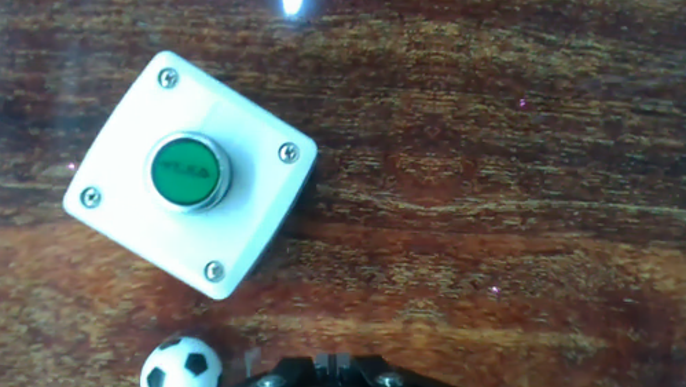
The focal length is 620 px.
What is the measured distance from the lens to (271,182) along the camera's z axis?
0.233 m

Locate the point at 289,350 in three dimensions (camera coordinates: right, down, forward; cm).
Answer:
(-2.6, 7.6, 30.3)

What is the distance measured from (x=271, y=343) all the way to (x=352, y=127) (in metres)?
0.113

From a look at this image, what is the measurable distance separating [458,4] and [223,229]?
172 millimetres

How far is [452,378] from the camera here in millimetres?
308

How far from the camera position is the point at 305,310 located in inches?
11.99

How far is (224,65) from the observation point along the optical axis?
307 mm

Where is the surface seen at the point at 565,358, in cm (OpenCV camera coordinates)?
(11.1, 8.2, 31.2)

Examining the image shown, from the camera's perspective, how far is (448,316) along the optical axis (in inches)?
12.16

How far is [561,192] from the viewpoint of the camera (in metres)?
0.315

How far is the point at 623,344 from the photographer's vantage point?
31.4 centimetres

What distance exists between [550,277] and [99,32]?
25.3 cm

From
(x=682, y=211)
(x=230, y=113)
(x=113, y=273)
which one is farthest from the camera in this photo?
(x=682, y=211)

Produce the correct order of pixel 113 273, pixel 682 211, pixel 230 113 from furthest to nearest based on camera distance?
pixel 682 211 → pixel 113 273 → pixel 230 113

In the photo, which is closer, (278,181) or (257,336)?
(278,181)

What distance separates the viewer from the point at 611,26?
0.321 m

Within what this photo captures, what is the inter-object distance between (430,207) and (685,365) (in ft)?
0.499

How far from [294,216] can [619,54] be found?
7.31 inches

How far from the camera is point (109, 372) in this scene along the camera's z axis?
29.7 cm

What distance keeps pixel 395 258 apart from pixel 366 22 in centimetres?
11.9

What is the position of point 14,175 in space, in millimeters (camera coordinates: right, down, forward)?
(-157, -9, 298)

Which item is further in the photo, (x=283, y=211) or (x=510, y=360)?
(x=510, y=360)

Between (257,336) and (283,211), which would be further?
(257,336)
